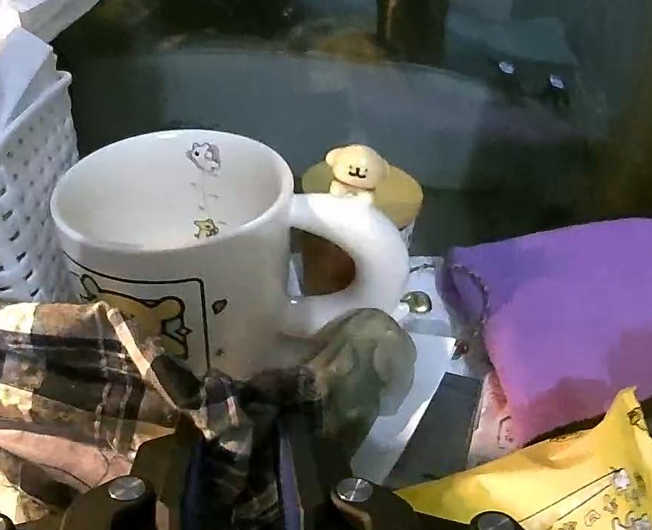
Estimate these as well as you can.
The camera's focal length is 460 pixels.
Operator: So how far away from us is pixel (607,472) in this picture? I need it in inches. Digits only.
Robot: 4.2
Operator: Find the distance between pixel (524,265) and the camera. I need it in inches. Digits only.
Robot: 9.3
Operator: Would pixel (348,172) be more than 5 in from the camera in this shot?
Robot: Yes.
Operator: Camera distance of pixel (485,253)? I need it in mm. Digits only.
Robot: 241
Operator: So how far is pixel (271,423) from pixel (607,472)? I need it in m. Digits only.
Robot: 0.100
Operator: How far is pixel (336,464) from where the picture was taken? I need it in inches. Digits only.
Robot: 3.5
